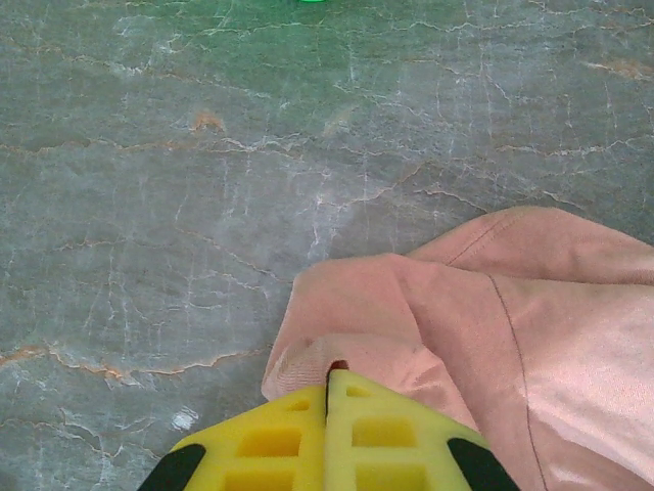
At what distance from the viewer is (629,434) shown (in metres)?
0.18

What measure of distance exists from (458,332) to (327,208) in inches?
3.68

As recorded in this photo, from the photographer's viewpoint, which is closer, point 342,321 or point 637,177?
point 342,321

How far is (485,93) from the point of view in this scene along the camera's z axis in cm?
22.6

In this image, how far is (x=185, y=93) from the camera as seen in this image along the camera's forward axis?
0.23 m

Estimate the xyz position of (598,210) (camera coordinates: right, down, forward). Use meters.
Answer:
(0.151, -0.020, 0.217)

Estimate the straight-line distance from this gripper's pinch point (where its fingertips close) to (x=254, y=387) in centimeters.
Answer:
13.3

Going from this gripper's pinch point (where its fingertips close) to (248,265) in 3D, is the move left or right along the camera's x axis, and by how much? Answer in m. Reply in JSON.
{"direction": "left", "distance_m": 0.041}

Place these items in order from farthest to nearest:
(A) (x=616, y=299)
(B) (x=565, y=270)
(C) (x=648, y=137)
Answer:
(C) (x=648, y=137) → (B) (x=565, y=270) → (A) (x=616, y=299)

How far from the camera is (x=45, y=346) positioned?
0.723ft

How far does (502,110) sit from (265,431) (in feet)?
0.72

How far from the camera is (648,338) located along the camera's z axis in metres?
0.17

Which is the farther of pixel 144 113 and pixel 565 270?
pixel 144 113

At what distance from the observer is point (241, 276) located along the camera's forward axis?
220mm

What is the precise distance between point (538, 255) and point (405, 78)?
121 mm

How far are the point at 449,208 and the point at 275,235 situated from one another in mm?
97

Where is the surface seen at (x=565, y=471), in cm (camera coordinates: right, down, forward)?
(11.8, 10.9, 19.3)

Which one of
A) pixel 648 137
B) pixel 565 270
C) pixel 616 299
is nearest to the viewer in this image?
pixel 616 299

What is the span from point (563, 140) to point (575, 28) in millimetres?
67

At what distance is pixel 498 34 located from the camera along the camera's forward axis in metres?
0.23

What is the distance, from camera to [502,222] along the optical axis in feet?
0.68

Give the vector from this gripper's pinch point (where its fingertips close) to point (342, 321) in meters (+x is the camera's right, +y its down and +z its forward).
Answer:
(0.009, 0.000, 0.095)

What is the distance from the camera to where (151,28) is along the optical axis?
236mm

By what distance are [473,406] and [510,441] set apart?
0.03 m

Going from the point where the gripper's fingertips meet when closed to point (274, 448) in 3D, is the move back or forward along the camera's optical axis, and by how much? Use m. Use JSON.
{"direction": "back", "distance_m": 0.021}

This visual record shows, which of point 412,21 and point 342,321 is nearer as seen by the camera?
point 342,321

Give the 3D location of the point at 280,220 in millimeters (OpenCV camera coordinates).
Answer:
(-23, -14, 223)
